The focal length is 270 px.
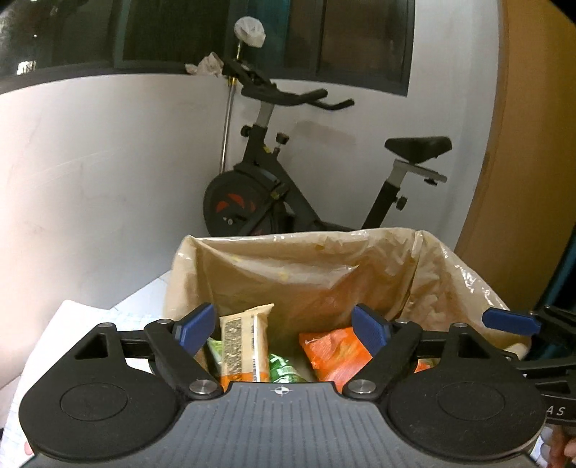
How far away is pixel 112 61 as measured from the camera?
70.1 centimetres

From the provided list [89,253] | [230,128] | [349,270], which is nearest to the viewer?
[349,270]

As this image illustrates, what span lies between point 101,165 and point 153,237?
0.42m

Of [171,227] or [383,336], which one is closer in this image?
[383,336]

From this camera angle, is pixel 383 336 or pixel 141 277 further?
pixel 141 277

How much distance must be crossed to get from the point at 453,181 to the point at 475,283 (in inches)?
38.07

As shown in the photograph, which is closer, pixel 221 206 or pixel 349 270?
pixel 349 270

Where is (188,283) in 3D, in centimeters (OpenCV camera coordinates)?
(-8.3, 3.6, 21.0)

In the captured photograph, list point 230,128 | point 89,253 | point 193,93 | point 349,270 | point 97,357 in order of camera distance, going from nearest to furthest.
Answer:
1. point 97,357
2. point 349,270
3. point 89,253
4. point 193,93
5. point 230,128

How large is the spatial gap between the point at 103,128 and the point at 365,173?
114.5 cm

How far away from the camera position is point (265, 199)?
3.622ft

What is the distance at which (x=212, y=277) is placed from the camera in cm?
27.8

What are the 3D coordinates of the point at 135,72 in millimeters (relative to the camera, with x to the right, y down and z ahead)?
(-626, -688, 809)

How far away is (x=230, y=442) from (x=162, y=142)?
1.16 metres

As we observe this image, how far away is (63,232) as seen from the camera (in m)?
0.70

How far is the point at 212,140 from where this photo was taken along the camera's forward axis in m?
1.22

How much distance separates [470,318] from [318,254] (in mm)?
190

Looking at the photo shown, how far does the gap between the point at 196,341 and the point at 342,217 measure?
1301 mm

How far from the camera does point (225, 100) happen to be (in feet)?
3.92

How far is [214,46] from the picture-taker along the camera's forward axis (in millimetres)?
1081

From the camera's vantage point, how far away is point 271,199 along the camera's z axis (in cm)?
109.1

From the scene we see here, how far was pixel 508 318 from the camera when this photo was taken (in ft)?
0.58

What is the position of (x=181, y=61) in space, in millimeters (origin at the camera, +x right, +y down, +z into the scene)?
(-496, -830, 973)
